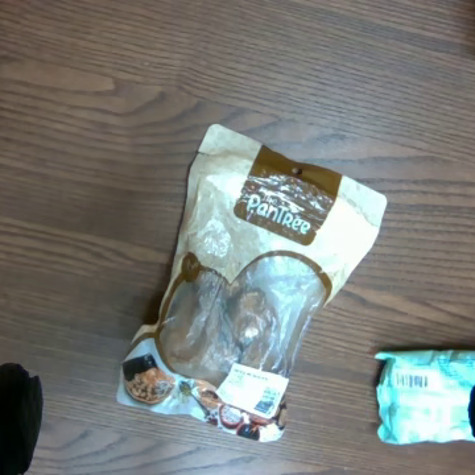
Prompt: If a scanner read this picture from top to bottom, which of the brown snack pouch or the teal packet at pixel column 428, row 378 would get scanned first?
Response: the brown snack pouch

Prompt: If you traced a finger across the picture starting from its left side, would it hit the teal packet at pixel column 428, row 378 after the brown snack pouch?
Response: yes

Prompt: Splitting the picture with one vertical line so the brown snack pouch and the teal packet at pixel column 428, row 378 land on different sides, which side gets the teal packet at pixel column 428, row 378: left or right?
Response: right

